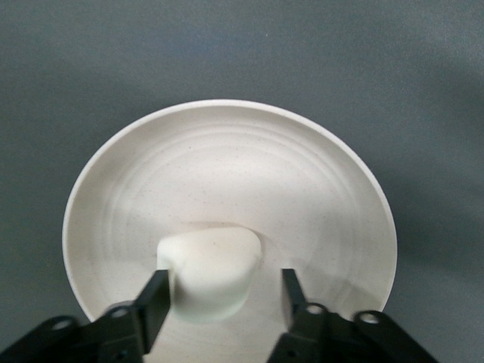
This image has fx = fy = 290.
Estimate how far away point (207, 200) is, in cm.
19.0
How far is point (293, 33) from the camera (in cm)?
16.1
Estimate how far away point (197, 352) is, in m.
0.221
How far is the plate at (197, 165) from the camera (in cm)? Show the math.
Real size ≈ 19.4 cm
Opposite edges: (63, 231), (395, 231)
Apparent size = 395 − 63 = 332 px
Distance from the camera = focal length × real size / apparent size = 290 × 19.4 / 332 = 16.9 cm
